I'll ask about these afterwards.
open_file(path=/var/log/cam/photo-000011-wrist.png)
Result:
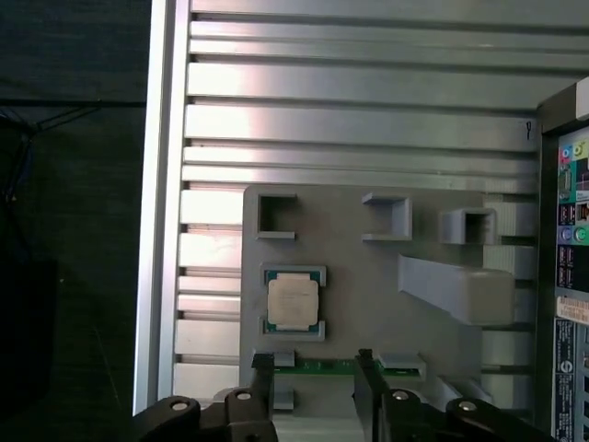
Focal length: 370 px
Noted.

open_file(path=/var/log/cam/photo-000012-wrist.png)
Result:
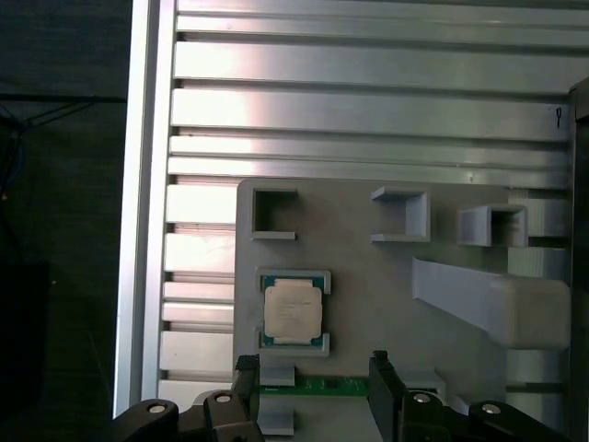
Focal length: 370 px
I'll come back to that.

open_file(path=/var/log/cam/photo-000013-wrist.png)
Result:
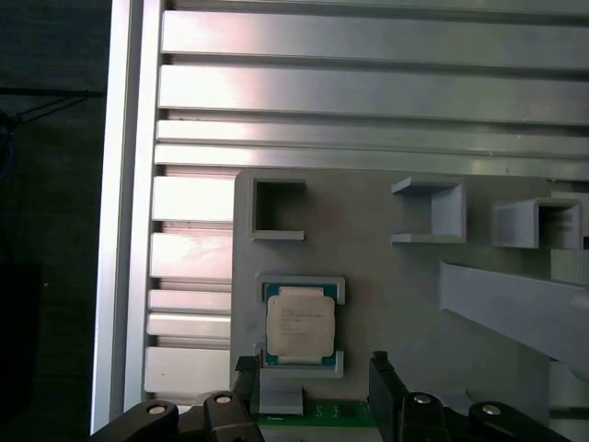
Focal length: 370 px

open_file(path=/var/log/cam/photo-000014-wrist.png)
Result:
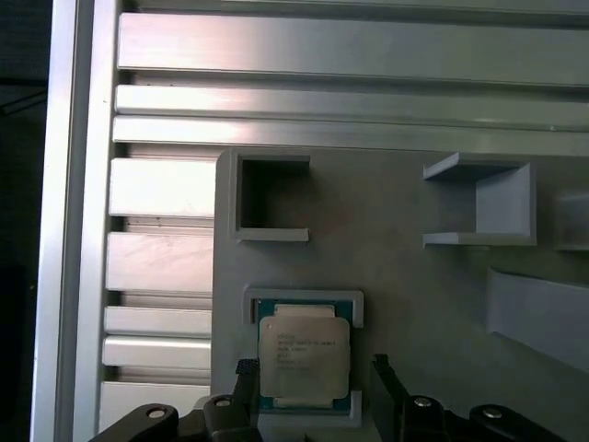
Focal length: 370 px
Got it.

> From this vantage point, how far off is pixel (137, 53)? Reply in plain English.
That's 19.7 centimeters.
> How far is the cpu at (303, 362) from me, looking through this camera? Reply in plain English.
The cpu at (303, 362) sits about 17.1 centimeters away.
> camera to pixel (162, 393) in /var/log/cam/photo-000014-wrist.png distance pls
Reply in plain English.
Maybe 19.2 centimeters.
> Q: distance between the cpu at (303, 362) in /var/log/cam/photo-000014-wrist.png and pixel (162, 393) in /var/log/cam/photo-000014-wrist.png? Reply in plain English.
I get 8.0 centimeters.
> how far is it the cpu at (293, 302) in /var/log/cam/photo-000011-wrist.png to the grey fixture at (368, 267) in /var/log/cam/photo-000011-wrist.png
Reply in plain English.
Just about 7.5 centimeters.
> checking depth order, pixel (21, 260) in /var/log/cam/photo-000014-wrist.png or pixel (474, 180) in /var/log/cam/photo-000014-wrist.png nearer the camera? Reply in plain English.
The nearer one is pixel (474, 180) in /var/log/cam/photo-000014-wrist.png.
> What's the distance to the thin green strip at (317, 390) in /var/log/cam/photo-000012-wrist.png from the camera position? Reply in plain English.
Estimated at 26.7 centimeters.
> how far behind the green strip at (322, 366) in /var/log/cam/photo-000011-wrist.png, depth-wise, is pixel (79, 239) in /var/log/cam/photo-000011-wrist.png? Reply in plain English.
The gap is 87.7 centimeters.
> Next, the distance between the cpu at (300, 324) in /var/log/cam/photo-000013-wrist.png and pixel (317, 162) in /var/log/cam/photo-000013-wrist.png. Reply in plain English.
11.1 centimeters or so.
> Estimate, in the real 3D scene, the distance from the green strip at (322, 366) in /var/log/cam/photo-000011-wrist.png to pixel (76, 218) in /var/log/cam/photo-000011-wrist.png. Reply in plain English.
Close to 115.7 centimeters.
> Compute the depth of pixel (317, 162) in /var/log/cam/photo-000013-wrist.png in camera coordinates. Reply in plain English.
It's about 25.7 centimeters away.
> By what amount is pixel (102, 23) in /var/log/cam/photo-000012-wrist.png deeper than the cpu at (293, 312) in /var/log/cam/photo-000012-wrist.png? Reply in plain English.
That's about 91.1 centimeters.
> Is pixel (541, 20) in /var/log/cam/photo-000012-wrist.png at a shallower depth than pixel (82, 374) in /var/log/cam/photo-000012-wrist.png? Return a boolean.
true
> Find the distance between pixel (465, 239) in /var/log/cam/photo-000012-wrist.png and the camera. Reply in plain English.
Approximately 28.2 centimeters.
